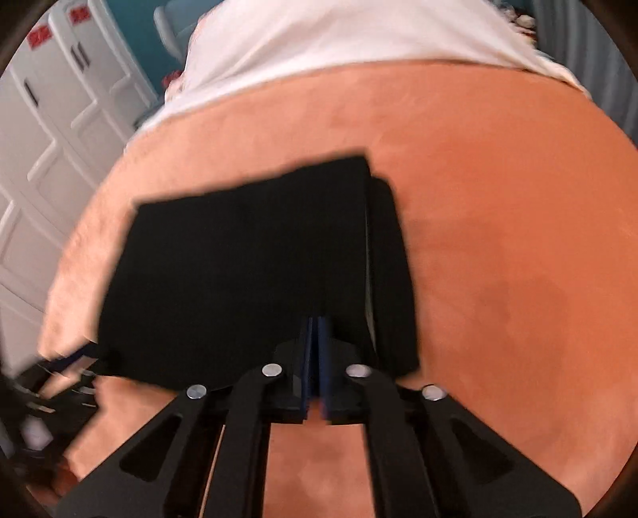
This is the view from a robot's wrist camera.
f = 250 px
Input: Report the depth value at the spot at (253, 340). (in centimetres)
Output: 14.6 centimetres
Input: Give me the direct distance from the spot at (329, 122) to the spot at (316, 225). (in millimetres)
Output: 236 millimetres
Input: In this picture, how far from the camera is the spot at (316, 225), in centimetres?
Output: 17.4 centimetres
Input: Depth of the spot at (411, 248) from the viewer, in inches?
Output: 7.7 inches
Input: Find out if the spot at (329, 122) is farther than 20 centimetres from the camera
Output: yes
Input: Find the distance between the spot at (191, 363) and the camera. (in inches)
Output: 5.7 inches
